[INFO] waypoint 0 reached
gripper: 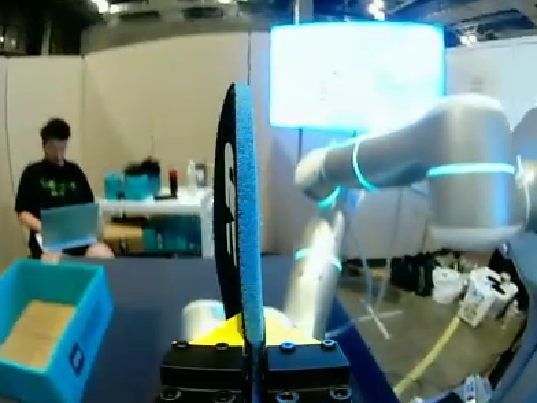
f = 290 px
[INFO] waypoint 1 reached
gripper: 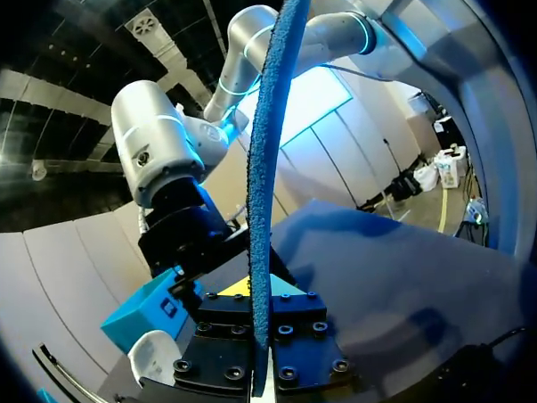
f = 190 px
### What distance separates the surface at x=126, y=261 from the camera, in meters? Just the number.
1.81

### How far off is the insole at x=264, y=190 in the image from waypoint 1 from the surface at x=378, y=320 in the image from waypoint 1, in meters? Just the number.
0.25

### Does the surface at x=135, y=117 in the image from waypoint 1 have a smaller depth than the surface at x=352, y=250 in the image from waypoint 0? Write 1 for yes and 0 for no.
1

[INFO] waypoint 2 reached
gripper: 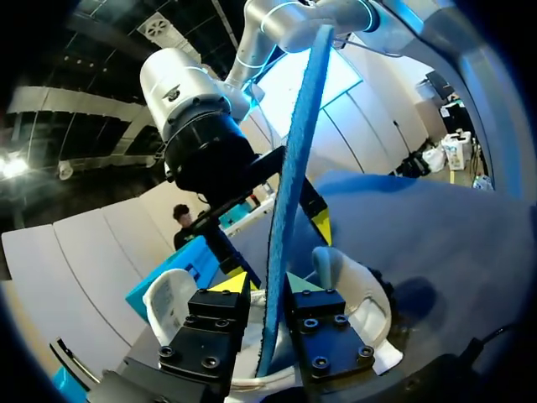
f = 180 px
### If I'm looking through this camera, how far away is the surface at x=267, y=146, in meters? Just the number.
2.24

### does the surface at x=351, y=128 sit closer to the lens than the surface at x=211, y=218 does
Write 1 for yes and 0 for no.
0

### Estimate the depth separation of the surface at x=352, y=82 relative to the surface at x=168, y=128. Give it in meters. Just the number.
0.92

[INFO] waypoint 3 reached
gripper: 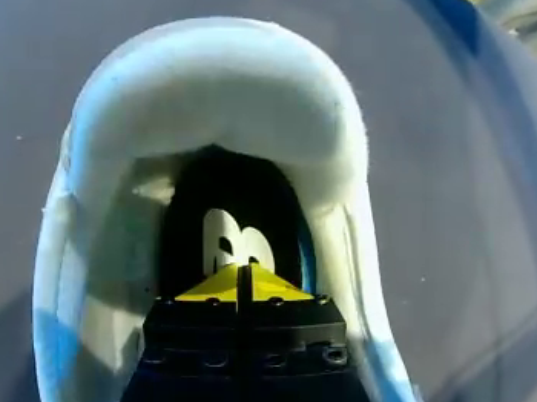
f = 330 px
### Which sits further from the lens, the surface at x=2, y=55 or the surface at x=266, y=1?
surface at x=266, y=1

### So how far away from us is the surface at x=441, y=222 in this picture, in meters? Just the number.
0.19

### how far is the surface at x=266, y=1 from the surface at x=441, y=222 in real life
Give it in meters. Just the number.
0.18

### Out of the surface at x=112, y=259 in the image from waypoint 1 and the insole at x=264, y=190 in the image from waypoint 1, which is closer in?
insole at x=264, y=190 in the image from waypoint 1

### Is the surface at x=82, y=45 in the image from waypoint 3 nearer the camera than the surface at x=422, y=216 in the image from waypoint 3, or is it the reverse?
surface at x=82, y=45 in the image from waypoint 3

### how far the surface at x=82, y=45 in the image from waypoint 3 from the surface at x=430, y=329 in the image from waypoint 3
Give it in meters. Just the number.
0.27

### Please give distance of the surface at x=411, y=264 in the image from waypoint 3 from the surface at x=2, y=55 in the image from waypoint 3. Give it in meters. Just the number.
0.27

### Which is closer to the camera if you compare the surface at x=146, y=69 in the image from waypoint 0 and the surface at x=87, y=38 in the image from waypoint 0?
surface at x=146, y=69 in the image from waypoint 0

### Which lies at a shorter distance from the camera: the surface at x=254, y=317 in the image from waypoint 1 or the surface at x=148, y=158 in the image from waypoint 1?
surface at x=254, y=317 in the image from waypoint 1

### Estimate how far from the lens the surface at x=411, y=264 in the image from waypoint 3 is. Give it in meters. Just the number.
0.18

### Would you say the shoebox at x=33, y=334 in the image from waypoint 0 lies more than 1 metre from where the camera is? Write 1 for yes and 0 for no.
0

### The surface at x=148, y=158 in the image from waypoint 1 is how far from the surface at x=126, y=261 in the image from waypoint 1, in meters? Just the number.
2.49

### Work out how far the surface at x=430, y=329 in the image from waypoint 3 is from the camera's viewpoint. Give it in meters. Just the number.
0.18

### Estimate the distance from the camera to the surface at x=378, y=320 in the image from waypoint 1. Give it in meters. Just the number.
0.18

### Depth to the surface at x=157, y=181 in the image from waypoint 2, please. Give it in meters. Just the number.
4.95

